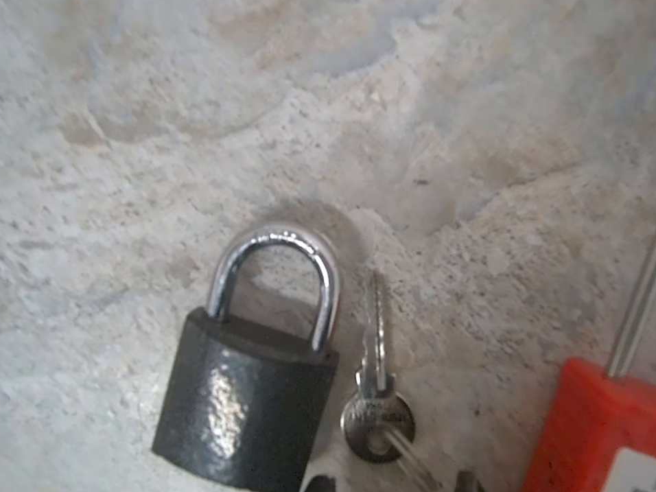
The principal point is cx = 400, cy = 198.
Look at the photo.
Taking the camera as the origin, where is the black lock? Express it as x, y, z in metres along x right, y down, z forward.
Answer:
(-0.026, 0.026, 0.090)
